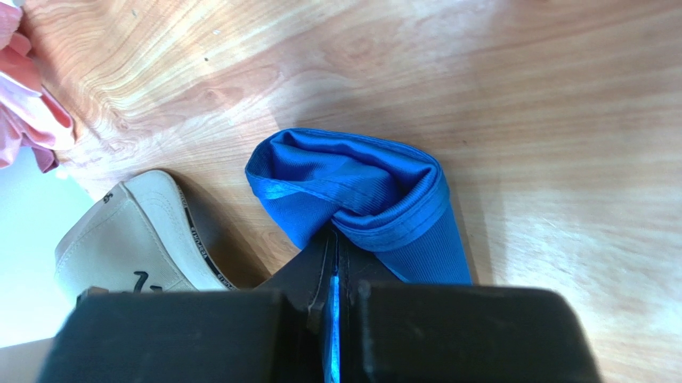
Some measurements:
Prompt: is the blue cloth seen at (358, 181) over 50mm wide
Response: Nope.

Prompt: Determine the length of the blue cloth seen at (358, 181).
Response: 75mm.

